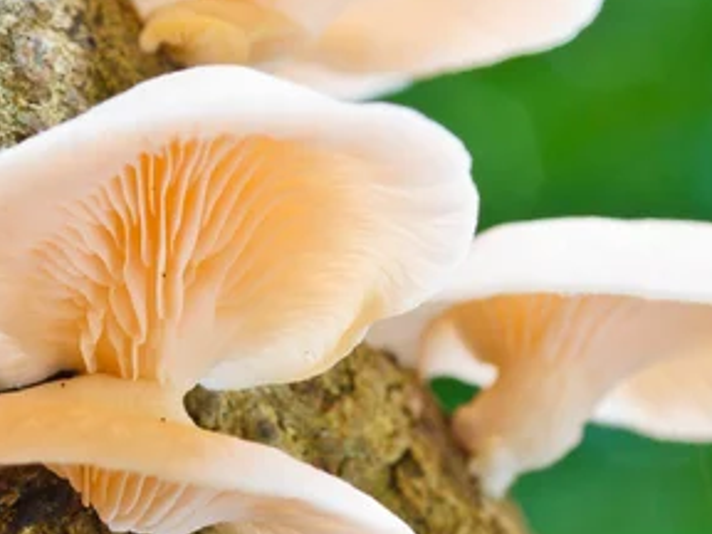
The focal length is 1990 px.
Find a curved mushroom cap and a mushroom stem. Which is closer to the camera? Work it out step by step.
Curved mushroom cap: at (176, 238), depth ≈ 16.3 cm
Mushroom stem: at (559, 377), depth ≈ 21.2 cm
Depths: 16.3 < 21.2
Closer: curved mushroom cap
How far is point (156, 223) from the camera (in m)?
0.161
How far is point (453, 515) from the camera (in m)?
0.207
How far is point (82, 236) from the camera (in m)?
0.160
